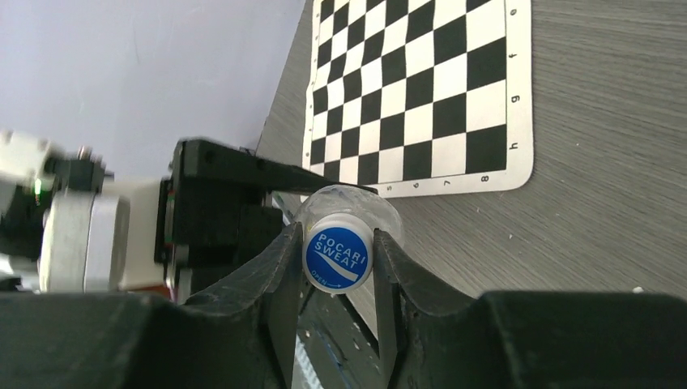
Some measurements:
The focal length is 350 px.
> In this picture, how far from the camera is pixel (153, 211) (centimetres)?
19.2
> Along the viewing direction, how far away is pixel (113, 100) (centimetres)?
59.8
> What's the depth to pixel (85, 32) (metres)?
0.538
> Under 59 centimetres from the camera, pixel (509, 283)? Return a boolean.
True
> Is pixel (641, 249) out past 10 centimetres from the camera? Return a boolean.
True
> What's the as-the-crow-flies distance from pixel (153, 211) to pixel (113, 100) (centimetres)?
53.0
